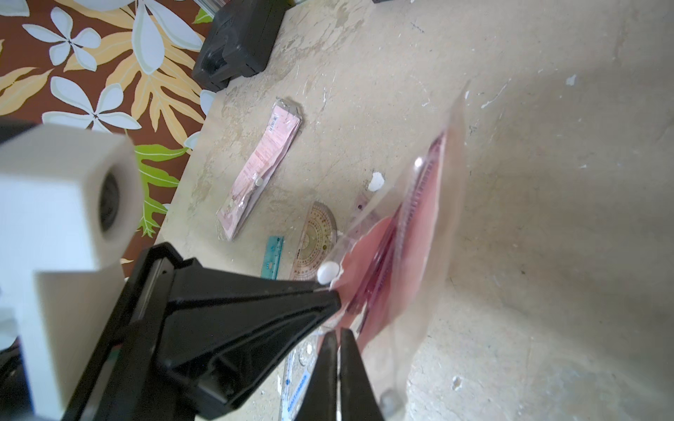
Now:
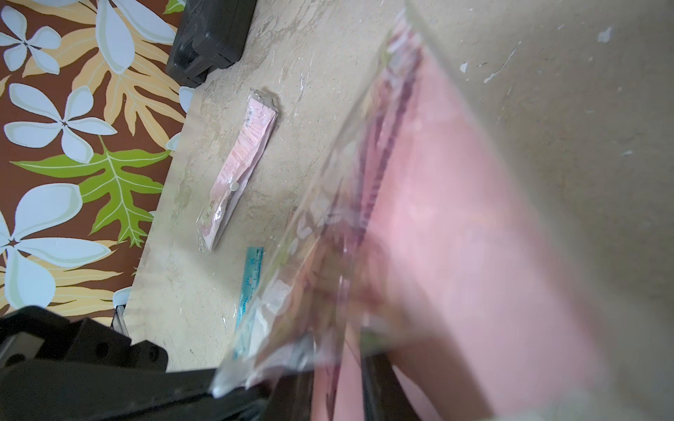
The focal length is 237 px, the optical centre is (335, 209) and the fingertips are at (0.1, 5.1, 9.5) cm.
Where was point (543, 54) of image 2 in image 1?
[527, 90]
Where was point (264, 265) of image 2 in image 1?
[284, 251]
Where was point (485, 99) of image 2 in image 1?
[481, 121]
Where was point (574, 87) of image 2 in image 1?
[548, 116]
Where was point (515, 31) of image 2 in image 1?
[507, 70]
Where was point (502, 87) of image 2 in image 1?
[495, 112]
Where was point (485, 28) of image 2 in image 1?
[484, 66]
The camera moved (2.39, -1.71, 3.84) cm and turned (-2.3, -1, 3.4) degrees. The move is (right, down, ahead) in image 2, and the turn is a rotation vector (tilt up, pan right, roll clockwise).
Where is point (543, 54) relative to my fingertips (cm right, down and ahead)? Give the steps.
Same point in image 1: (527, 90)
Lens distortion: small
Corrected for the turn = (527, 90) rotated by (2.3, 1, -3.4) degrees = (530, 64)
Parallax in x = 530 - 543 = -13 px
Pixels from centre = 530 - 335 = 195 px
Depth = (focal length · move right - pixels from centre · move ahead) / parallax = (237 · 2.39 - 195 · 3.84) / (-13) = (566.43 - 748.8) / (-13) = -182.37 / (-13) = 14.0 cm
Right of the camera ≈ 12.4 cm
Down from the camera ≈ -8.6 cm
From the fingertips = (right, down, depth) - fingertips = (12.4, -8.6, 14.0) - (0.1, 5.1, 9.5) = (12.3, -13.7, 4.5) cm
Would closing now pinch that exact spot? no
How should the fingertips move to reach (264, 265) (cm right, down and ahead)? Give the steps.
Same point in image 1: (284, 251)
Lens distortion: small
Corrected for the turn = (284, 251) rotated by (2.3, 1, -3.4) degrees = (291, 244)
Parallax in x = 291 - 264 = 27 px
Pixels from centre = 291 - 335 = -44 px
Depth = (focal length · move right - pixels from centre · move ahead) / parallax = (237 · 2.39 - (-44) · 3.84) / 27 = (566.43 - (-168.96)) / 27 = 735.39 / 27 = 27.2 cm
Right of the camera ≈ -8.1 cm
Down from the camera ≈ 5.9 cm
From the fingertips = (right, down, depth) - fingertips = (-8.1, 5.9, 27.2) - (0.1, 5.1, 9.5) = (-8.2, 0.8, 17.7) cm
Would closing now pinch that exact spot? no
